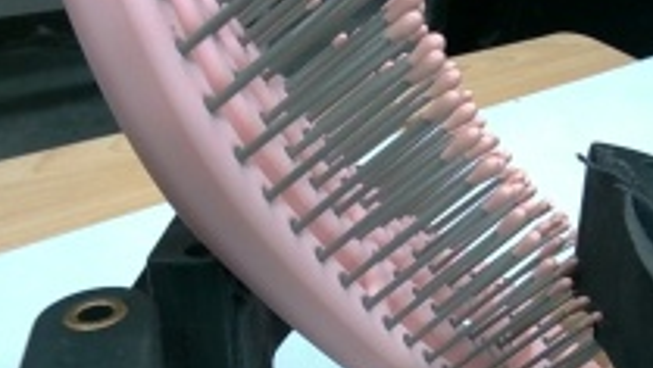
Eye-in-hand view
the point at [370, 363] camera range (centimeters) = 8.0
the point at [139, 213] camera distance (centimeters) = 31.6
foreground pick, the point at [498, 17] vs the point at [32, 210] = point at [32, 210]
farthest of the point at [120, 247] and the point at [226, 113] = point at [120, 247]
